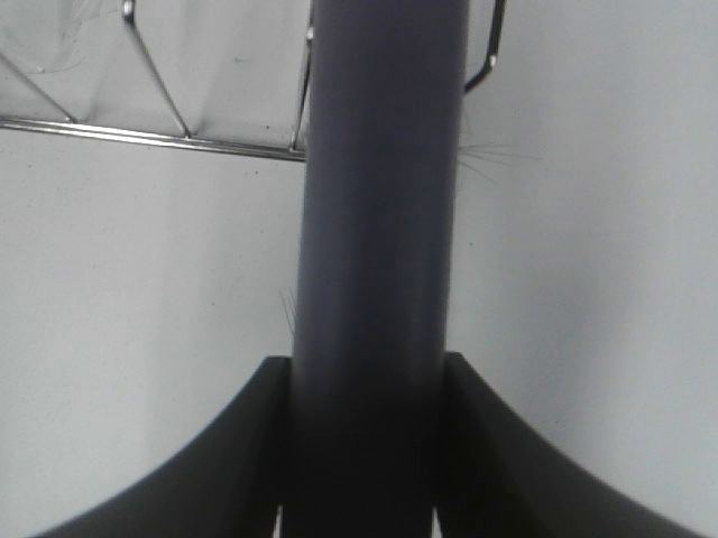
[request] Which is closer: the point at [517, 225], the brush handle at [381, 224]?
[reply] The brush handle at [381, 224] is the nearer one.
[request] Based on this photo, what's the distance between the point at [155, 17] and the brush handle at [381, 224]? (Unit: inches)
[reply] About 6.7 in apart.
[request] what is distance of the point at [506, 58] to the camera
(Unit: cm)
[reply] 23.9 cm, roughly.
